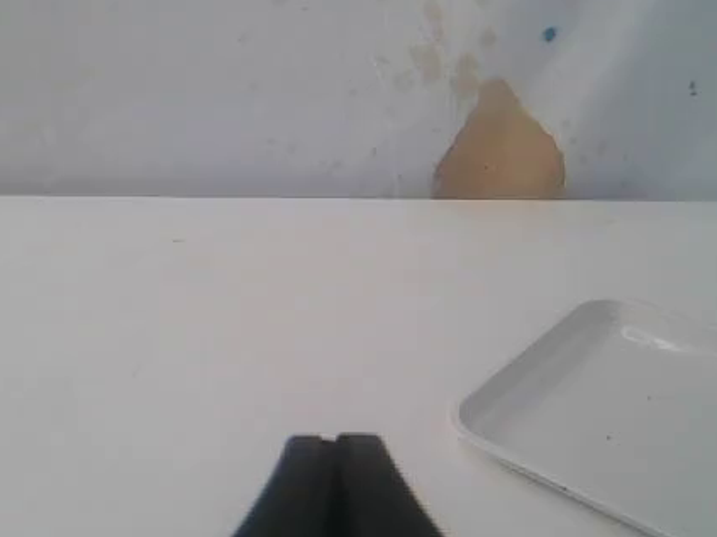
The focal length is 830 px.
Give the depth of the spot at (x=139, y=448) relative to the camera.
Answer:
It's about 0.43 m away.
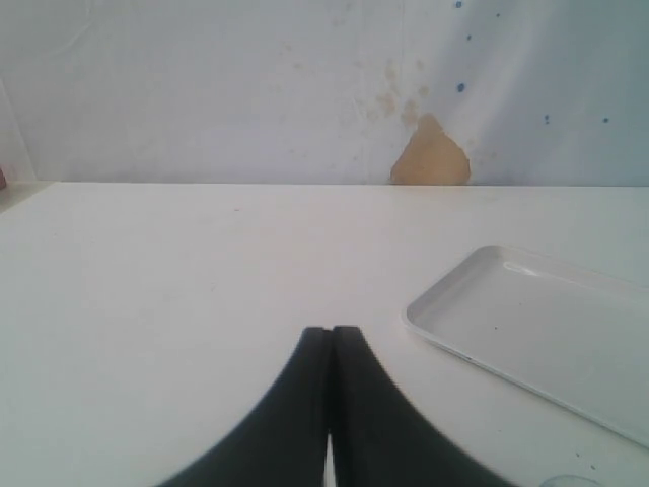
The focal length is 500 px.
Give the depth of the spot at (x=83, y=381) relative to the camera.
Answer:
It's about 0.40 m away.
